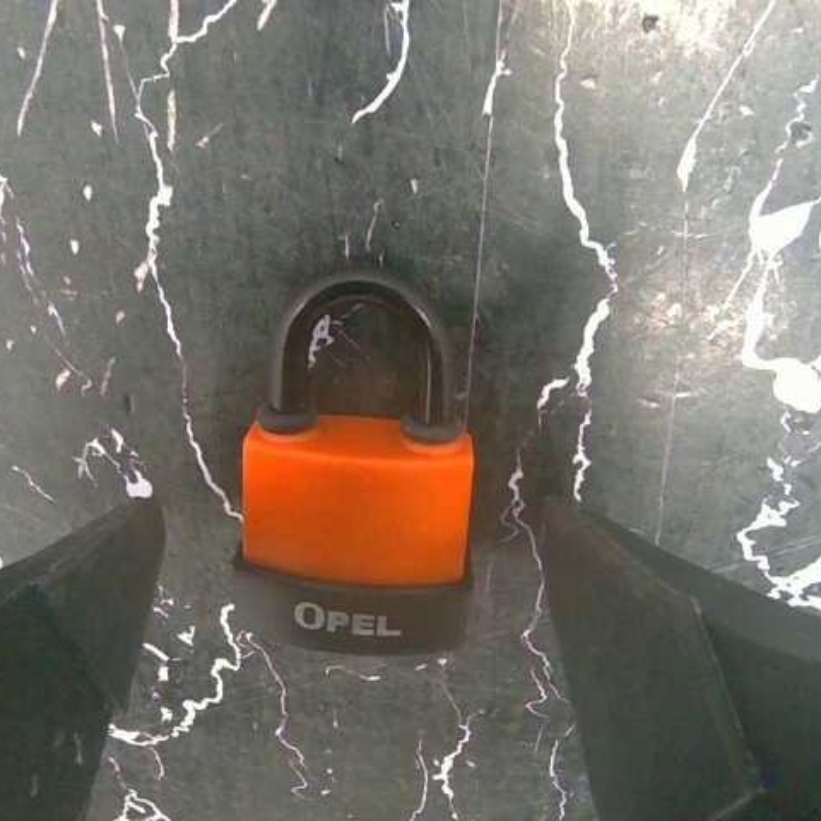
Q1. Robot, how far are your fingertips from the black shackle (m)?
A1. about 0.05 m

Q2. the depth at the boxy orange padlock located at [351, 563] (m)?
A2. about 0.14 m

